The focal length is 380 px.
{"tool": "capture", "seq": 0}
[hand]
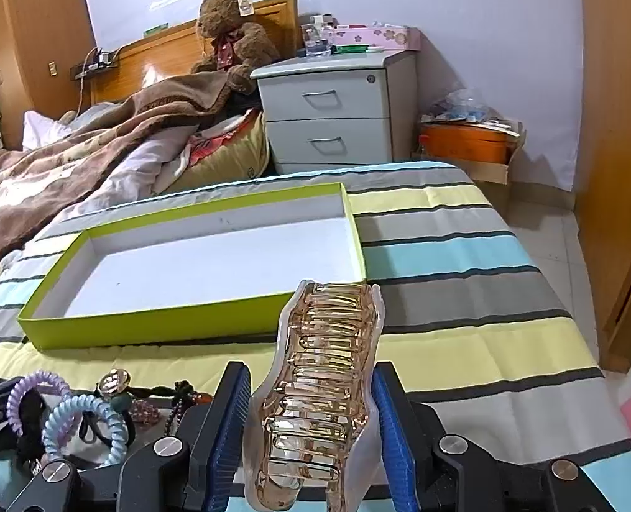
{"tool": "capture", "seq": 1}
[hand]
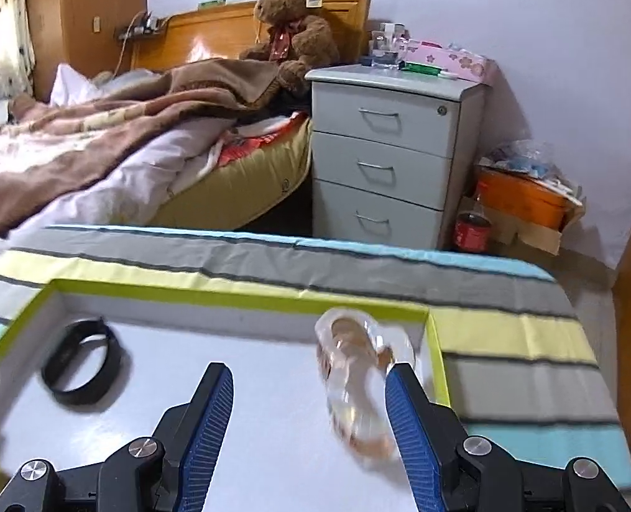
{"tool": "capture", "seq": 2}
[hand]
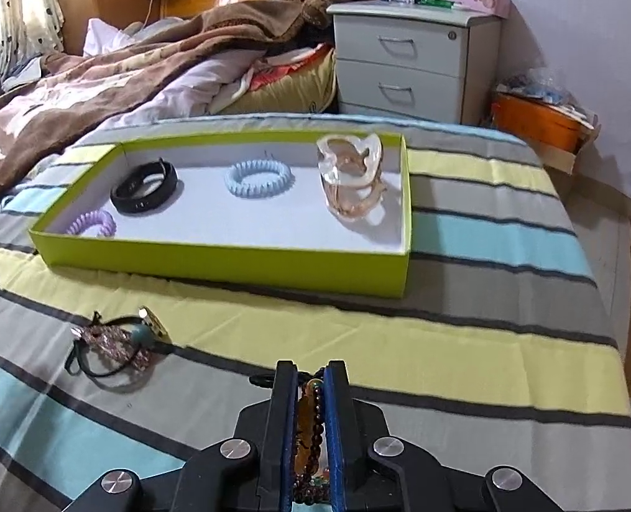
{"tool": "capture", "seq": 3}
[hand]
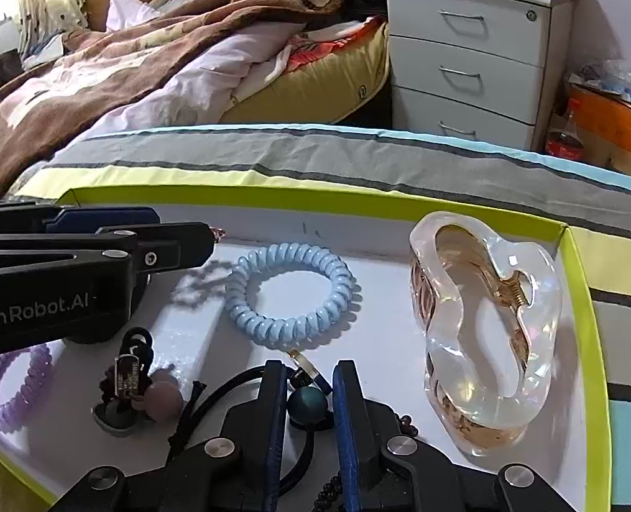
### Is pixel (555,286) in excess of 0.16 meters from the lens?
no

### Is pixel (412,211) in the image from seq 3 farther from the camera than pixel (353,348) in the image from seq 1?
no

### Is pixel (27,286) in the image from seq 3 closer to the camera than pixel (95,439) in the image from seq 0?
yes

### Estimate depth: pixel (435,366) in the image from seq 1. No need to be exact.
0.20 meters

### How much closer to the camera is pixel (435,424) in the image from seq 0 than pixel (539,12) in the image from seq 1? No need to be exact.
0.79 meters

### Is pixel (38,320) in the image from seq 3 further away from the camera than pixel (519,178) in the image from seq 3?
no

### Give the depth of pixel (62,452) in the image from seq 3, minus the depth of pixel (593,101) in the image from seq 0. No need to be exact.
-0.74 meters

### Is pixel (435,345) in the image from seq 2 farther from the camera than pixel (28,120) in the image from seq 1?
no

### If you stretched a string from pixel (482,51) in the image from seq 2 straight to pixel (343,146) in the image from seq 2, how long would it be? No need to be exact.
0.92 meters

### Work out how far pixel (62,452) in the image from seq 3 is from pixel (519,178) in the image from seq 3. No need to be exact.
0.28 meters

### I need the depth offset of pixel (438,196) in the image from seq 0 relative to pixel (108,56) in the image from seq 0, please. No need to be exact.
-1.34 meters

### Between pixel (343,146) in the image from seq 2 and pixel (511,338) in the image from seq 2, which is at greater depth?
pixel (343,146) in the image from seq 2

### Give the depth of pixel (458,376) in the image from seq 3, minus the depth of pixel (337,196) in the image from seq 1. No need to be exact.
-0.97 meters

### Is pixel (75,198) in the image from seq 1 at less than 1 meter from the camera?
yes

